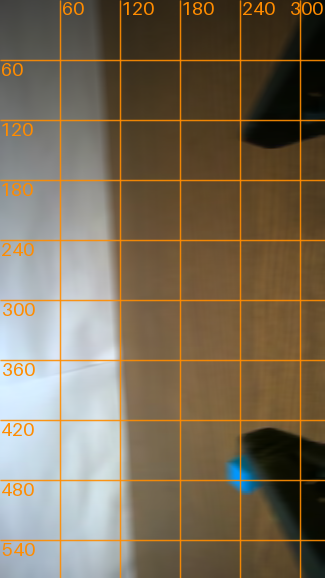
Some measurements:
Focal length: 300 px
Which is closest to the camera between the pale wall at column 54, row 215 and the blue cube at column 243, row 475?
the blue cube
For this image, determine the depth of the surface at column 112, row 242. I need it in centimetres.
~63.2 centimeters
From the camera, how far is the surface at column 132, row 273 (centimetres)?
~56.8 centimeters
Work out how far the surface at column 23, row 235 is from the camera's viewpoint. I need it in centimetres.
~53.7 centimeters
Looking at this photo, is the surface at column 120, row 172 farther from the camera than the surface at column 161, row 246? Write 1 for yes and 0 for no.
1
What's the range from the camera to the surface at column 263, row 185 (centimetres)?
~29.7 centimeters
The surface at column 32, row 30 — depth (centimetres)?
~51.7 centimeters
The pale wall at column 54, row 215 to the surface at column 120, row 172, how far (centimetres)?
~15.1 centimeters
